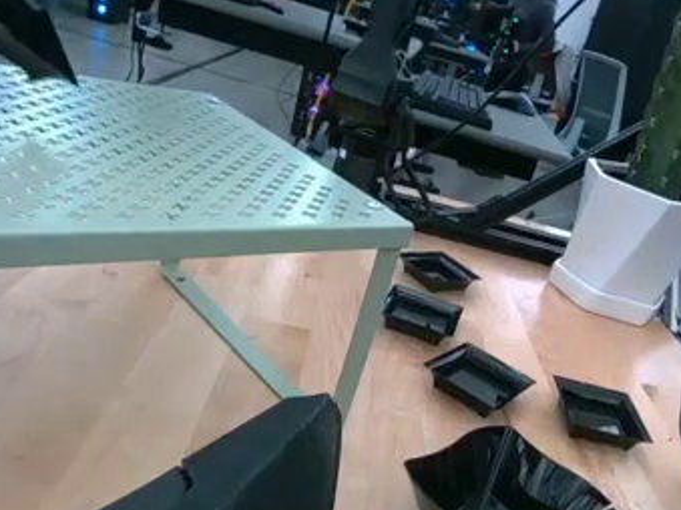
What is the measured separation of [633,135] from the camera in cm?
72.5

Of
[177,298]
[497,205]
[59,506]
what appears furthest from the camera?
[497,205]

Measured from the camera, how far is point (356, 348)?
350 mm

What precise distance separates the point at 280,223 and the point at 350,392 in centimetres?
12.0

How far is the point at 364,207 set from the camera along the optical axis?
333mm

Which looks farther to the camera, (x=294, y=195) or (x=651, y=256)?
(x=651, y=256)

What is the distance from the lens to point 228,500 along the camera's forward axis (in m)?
0.069

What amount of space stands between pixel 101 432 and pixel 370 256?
1.168ft

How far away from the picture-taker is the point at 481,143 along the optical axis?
3.831ft

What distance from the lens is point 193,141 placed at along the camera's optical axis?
36.3 cm

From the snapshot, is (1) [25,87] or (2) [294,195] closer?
(2) [294,195]

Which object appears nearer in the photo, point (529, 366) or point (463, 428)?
point (463, 428)

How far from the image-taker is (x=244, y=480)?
0.240ft

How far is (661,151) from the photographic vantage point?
63.0 cm

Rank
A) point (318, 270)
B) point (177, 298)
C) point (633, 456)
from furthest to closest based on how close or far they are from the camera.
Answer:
point (318, 270)
point (177, 298)
point (633, 456)

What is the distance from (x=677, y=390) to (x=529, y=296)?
0.586 feet

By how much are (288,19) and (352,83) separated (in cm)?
53.7

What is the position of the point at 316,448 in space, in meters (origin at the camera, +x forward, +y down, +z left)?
(0.092, 0.027, 0.003)

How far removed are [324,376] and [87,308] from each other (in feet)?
0.530

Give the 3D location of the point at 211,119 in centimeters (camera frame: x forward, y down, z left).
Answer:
(41.3, -8.1, 7.5)

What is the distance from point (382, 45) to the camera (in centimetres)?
67.0

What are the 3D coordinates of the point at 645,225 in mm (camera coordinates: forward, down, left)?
(612, -30, -303)

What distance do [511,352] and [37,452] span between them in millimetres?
351
